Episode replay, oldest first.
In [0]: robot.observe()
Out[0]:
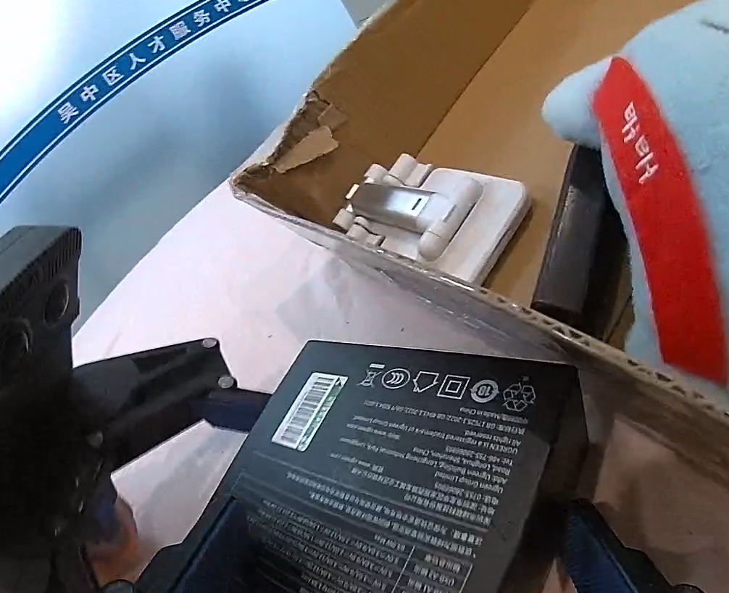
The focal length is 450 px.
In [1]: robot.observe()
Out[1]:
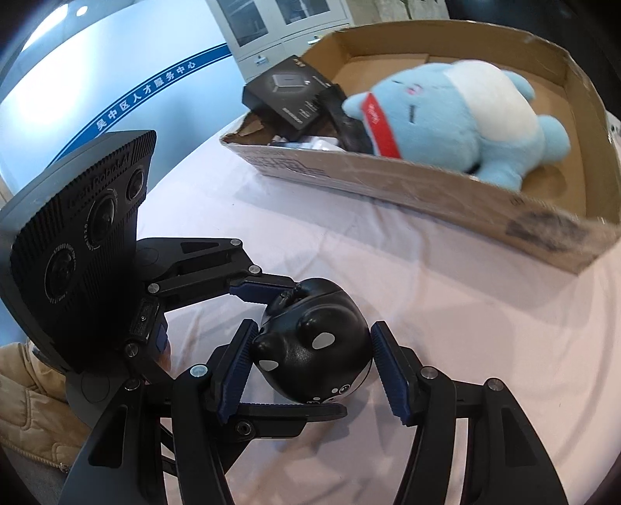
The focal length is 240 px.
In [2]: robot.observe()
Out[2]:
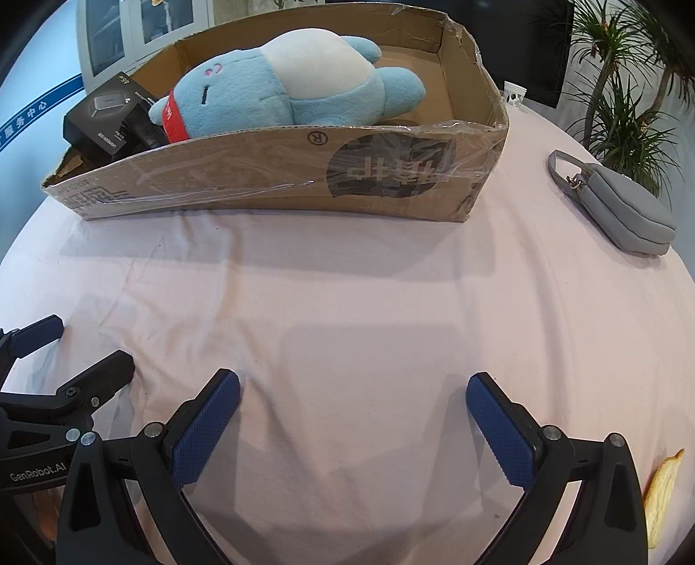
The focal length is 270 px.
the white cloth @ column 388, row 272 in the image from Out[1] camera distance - 179 mm
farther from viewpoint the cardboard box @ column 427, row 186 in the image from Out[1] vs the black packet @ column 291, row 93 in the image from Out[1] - the black packet
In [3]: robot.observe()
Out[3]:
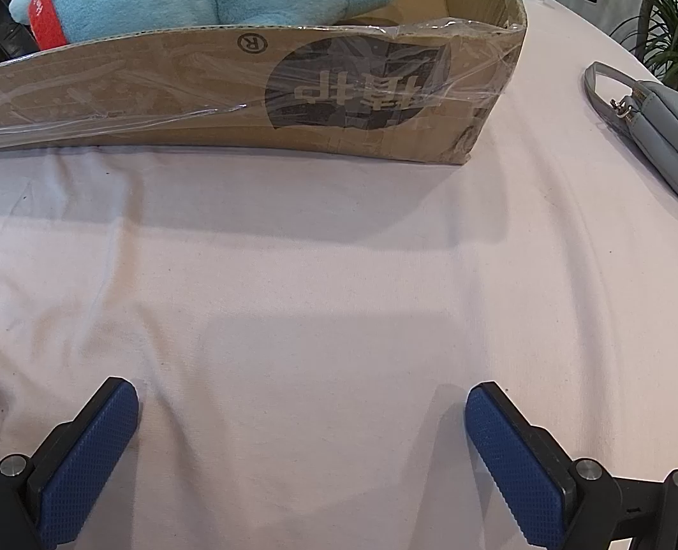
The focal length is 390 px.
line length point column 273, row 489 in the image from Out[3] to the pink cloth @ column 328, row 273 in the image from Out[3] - 76 mm
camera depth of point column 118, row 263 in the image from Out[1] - 91 mm
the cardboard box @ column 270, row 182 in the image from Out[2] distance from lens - 150 mm
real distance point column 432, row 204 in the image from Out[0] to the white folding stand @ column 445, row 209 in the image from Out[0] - 9 mm
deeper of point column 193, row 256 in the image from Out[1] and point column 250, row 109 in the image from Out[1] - point column 250, row 109 in the image from Out[1]
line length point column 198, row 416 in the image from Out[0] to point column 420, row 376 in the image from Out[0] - 100 mm
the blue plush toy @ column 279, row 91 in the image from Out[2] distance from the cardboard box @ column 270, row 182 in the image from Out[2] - 63 mm
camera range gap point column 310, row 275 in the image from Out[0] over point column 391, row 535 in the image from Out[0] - 196 mm
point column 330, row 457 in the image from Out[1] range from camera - 110 mm
